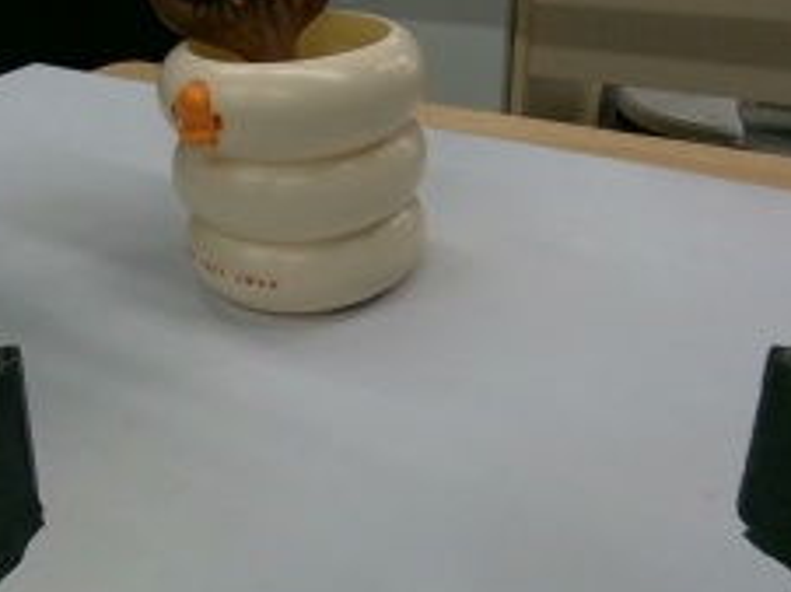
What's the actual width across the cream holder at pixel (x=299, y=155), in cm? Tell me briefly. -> The breadth of the cream holder at pixel (x=299, y=155) is about 9.7 centimeters.
